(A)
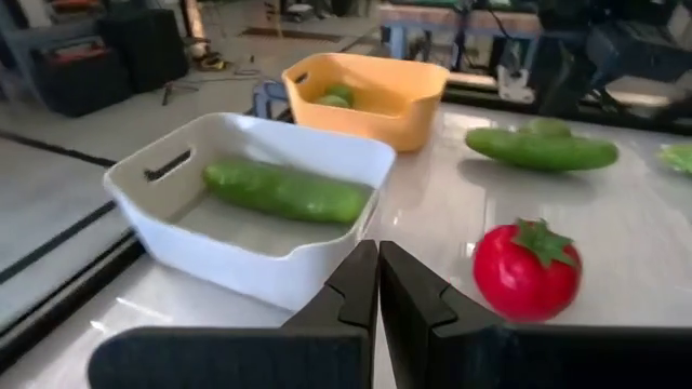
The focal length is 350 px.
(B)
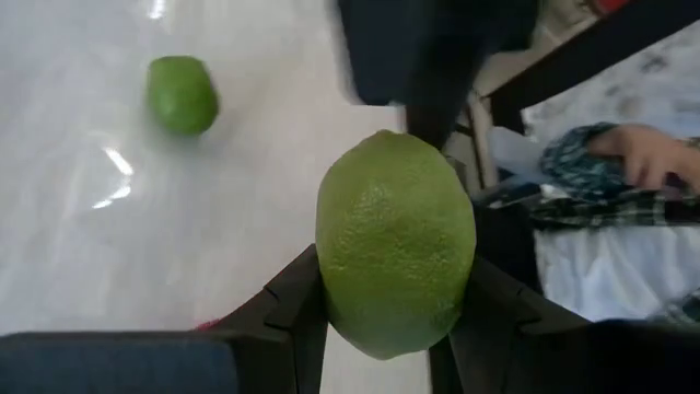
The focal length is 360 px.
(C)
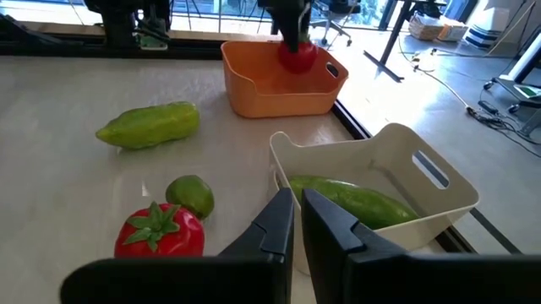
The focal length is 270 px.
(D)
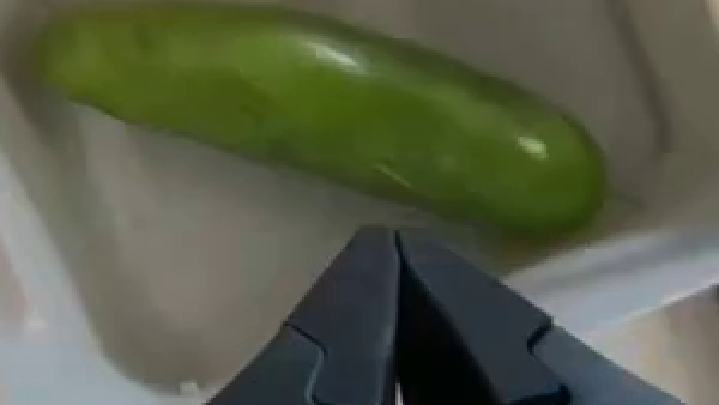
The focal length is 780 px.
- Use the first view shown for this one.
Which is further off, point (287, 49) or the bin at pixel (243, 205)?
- Point (287, 49), it's more distant.
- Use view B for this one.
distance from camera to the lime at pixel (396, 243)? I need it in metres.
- I'd estimate 0.076 meters.
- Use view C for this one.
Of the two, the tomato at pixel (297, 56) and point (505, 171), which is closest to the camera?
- The tomato at pixel (297, 56).
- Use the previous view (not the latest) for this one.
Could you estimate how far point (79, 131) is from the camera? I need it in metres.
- About 0.369 meters.
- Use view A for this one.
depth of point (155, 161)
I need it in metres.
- Maybe 0.297 meters.
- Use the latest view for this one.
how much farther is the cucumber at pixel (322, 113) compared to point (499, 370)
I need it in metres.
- Around 0.130 meters, I think.
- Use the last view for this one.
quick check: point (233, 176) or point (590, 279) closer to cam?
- Point (590, 279) sits closer.
